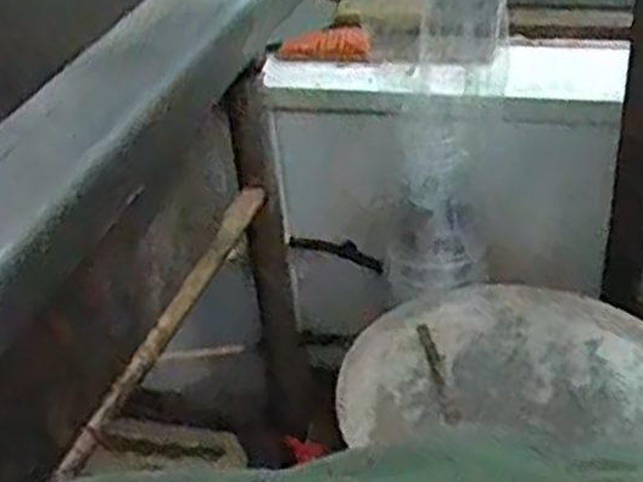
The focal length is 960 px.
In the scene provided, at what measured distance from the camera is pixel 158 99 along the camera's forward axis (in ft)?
1.814

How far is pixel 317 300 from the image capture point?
1059mm

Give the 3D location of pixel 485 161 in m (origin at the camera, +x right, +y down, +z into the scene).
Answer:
(0.146, -0.072, 0.864)

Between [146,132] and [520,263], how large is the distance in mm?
515

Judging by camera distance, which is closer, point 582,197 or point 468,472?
point 468,472

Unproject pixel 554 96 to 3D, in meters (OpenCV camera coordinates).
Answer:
(0.208, -0.129, 0.861)

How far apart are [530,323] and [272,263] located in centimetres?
39.2

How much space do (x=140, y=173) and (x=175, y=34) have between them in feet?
0.426

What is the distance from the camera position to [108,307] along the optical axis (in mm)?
646

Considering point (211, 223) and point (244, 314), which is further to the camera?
point (244, 314)

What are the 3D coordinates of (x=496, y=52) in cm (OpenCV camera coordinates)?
(14.7, -15.8, 80.9)

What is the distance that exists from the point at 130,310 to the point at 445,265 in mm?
324

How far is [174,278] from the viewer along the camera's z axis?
78.2 cm

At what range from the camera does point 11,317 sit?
422 millimetres

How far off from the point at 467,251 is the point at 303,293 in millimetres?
223

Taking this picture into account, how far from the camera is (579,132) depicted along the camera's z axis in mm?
890

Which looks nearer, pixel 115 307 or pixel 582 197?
pixel 115 307

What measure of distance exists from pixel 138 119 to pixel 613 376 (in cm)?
35.7

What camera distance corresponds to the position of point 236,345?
1.041 metres

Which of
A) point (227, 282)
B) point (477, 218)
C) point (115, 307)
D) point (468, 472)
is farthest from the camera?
point (227, 282)

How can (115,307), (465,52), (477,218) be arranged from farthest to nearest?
1. (477,218)
2. (465,52)
3. (115,307)

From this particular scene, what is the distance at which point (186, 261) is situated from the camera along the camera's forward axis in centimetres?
80.1

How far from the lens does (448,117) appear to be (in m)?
0.836
